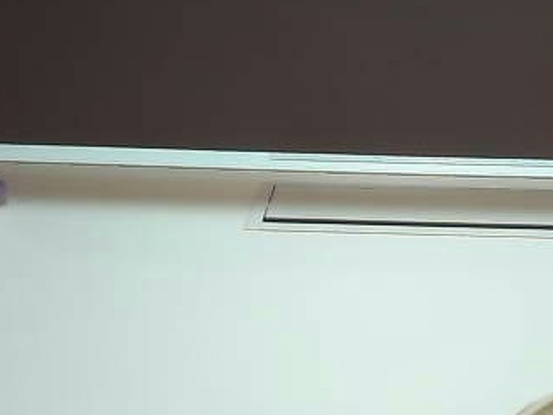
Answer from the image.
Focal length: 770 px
Is the separation between point (497, 64) and the camera under 14 inches? Write 1 for yes and 0 for no. 0
What depth would a depth sensor at the camera report for point (458, 195)? 27.9 inches
Need depth of point (159, 89) from the camera. 29.8 inches
How far is point (424, 53) to point (468, 309)? 11.4 inches
Kindly provide the distance between point (497, 64) and point (255, 403). 16.8 inches
Is point (488, 67) less than 20 inches out from the lens? Write 1 for yes and 0 for no. 0
How far is point (468, 309) from where the picture was taken? 19.9 inches
